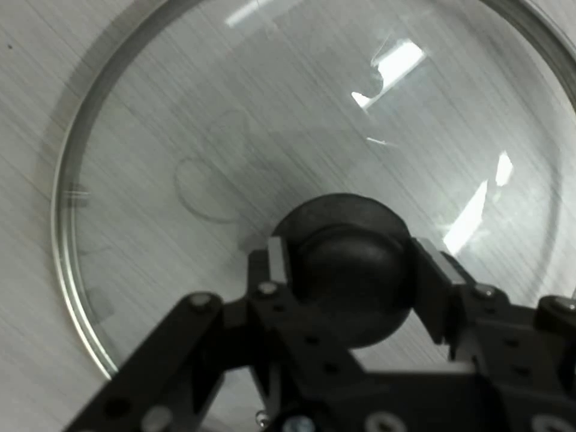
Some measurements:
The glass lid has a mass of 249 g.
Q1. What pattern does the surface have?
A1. Fine diagonal streaks, like wood grain

Q2. I need to know which is nearer the camera, the round black knob at pixel x=351, y=294 or point x=492, y=17. Format: JSON
A2. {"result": "round black knob at pixel x=351, y=294"}

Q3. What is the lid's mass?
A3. 249 g

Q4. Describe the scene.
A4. A black gripper is closed around, or poised at, the round black knob of a clear glass lid with a metal rim. The lid rests on a pale, streaked surface, and bright light reflections show on the glass.

Q5. Let me check the distance from point x=192, y=225 to point x=34, y=275. (Unit: cm) Format: JSON
A5. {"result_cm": 8.2}

Q6. Distance of point x=374, y=169 relative to the round black knob at pixel x=351, y=294 (cm)? Format: JSON
A6. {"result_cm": 7.5}

